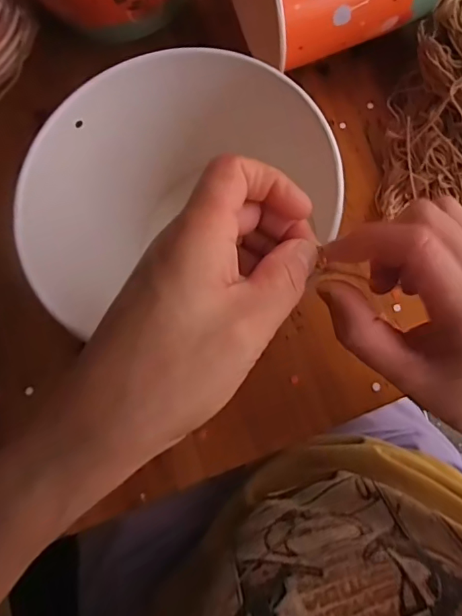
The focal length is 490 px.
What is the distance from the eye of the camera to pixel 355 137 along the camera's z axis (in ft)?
1.210

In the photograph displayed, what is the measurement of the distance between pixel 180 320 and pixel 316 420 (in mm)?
209

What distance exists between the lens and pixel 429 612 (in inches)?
10.64

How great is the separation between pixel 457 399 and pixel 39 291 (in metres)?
0.199

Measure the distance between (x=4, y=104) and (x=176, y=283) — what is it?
0.337 m

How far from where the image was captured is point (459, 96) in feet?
1.020

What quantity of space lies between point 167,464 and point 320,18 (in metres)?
0.316

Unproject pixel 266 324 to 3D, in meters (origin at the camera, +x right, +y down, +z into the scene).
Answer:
(0.015, 0.004, 0.191)

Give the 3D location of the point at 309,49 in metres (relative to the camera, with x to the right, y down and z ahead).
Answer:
(0.053, -0.181, 0.306)

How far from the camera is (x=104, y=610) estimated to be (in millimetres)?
516

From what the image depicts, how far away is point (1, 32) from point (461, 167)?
1.278 feet

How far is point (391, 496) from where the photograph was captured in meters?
0.395

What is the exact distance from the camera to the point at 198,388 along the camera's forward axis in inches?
7.30

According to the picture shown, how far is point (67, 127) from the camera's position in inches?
10.89

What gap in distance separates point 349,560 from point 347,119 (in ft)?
0.984

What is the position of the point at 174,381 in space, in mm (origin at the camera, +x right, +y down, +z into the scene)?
(-16, 21, 181)

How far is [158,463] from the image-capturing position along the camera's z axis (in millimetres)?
379

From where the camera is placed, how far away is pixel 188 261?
0.184m
